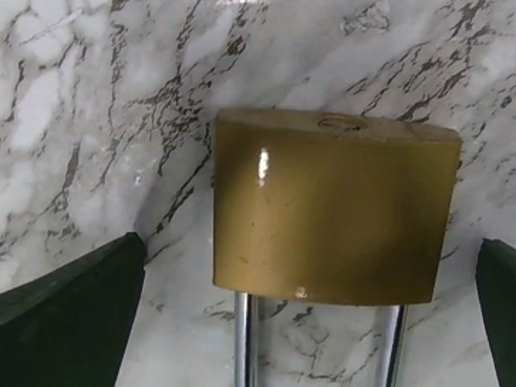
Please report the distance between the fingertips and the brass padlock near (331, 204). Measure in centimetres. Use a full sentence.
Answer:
From the fingertips, the distance to the brass padlock near (331, 204) comes to 2.8 centimetres.
